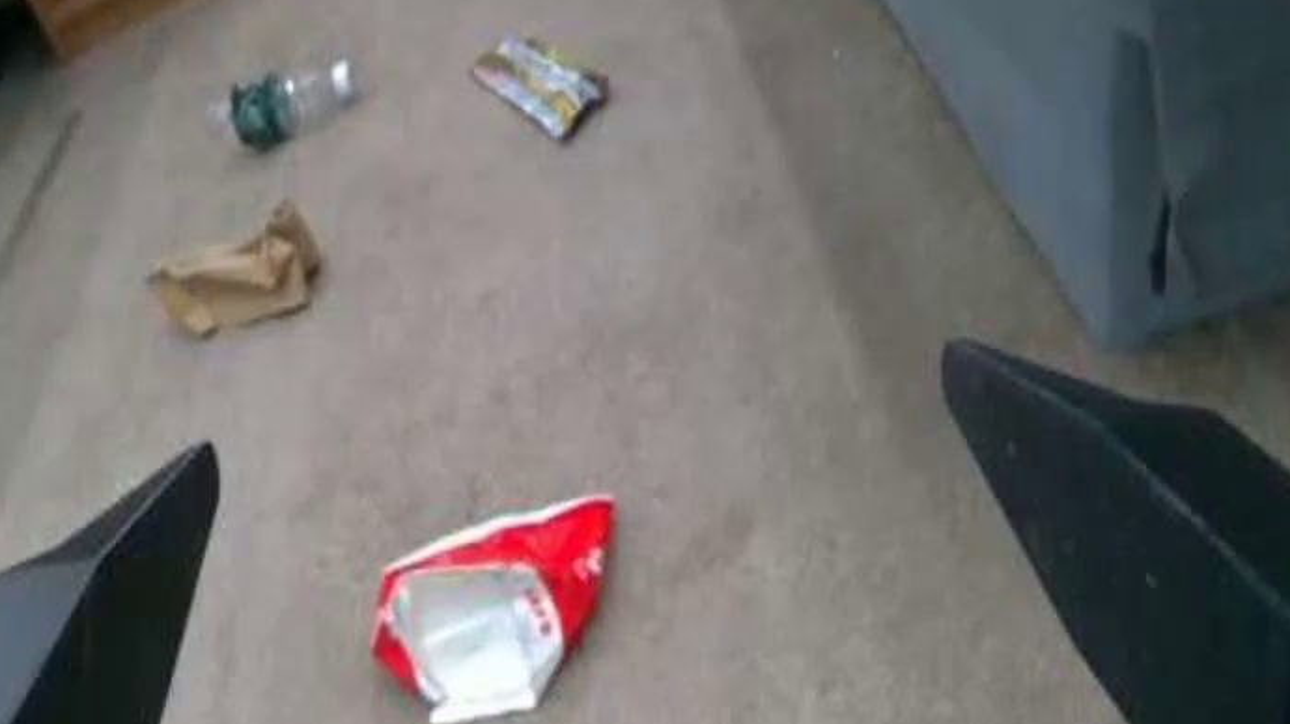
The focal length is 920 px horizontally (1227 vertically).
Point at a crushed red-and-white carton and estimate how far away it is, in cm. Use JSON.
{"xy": [484, 607], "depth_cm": 54.6}
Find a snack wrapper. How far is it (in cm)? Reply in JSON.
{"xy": [521, 71], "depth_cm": 96.8}
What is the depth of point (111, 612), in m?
0.098
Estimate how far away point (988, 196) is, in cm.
63.4
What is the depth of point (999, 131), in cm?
56.6
